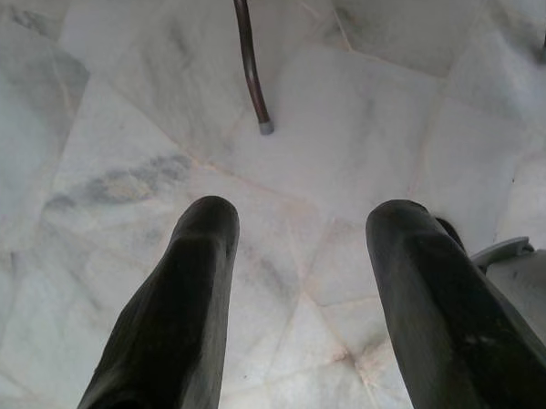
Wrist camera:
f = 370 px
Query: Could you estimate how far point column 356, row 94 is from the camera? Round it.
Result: 63 cm
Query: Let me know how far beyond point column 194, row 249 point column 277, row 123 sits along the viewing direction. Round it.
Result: 58 cm
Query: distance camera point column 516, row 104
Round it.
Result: 57 cm
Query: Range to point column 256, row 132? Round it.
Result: 67 cm
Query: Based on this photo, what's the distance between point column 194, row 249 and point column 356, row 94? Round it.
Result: 61 cm
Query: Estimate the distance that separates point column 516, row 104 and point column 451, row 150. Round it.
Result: 12 cm
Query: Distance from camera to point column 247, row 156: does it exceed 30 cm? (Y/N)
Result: Y
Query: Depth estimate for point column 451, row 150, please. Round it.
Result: 59 cm
